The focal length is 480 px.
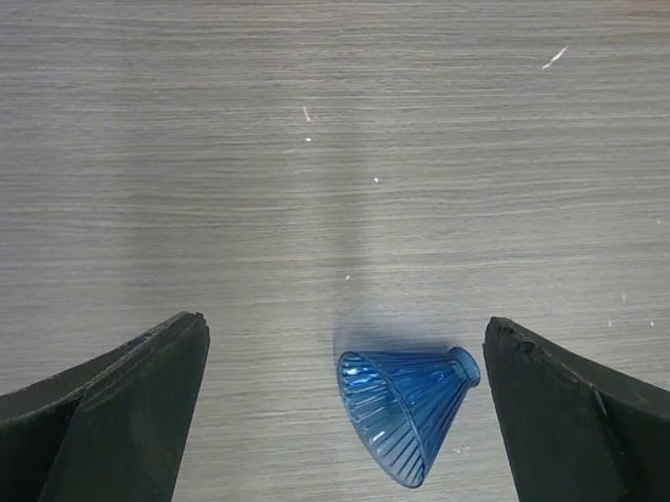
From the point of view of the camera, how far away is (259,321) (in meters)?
0.344

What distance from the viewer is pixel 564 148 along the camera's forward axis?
348 mm

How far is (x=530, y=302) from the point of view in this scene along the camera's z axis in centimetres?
35.0

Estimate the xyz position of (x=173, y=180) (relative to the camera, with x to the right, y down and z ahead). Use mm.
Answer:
(-113, -49, 339)

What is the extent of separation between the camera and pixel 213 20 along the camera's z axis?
338 millimetres

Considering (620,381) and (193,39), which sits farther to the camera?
(193,39)

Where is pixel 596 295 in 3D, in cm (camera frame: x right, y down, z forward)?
(19.9, 3.4, 35.2)

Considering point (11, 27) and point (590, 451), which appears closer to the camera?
point (590, 451)

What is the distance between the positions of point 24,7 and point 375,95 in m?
0.243

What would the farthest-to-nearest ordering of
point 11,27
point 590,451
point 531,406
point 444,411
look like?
1. point 11,27
2. point 444,411
3. point 531,406
4. point 590,451

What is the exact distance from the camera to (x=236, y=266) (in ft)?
1.123

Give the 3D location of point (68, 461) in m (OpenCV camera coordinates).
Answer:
(-0.043, 0.034, 0.077)

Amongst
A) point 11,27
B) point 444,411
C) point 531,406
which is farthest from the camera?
point 11,27

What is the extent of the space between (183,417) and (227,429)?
236 millimetres

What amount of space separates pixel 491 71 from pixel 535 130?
0.054 metres

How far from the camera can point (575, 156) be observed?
349 millimetres

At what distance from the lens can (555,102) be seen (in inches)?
13.68

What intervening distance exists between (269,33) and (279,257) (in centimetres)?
15.7

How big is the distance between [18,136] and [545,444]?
37.2 cm

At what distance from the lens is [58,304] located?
1.110ft

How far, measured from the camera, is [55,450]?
2.90 inches

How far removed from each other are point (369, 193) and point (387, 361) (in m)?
0.121

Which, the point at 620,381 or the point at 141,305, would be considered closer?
the point at 620,381
